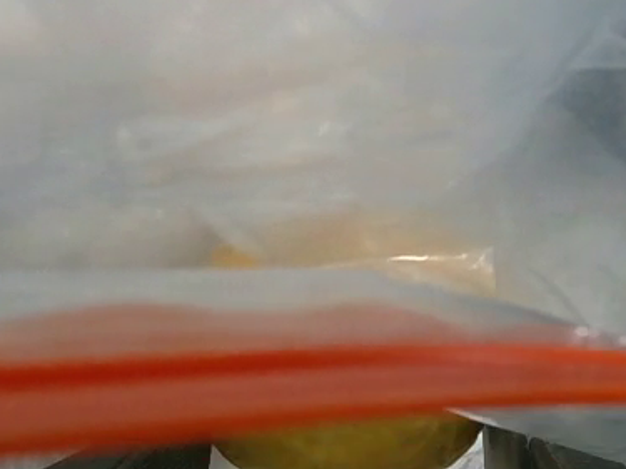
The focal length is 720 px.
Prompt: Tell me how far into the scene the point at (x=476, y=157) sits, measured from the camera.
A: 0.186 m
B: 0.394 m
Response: A

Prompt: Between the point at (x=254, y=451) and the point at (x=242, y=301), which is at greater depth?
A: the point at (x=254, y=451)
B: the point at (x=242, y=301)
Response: B

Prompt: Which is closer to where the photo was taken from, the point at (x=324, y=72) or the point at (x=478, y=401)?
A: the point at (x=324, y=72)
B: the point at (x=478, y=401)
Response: B

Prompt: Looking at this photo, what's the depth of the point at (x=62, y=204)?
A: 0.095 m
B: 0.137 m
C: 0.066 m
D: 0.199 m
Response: B

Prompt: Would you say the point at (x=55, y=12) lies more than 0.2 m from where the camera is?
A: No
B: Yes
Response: A

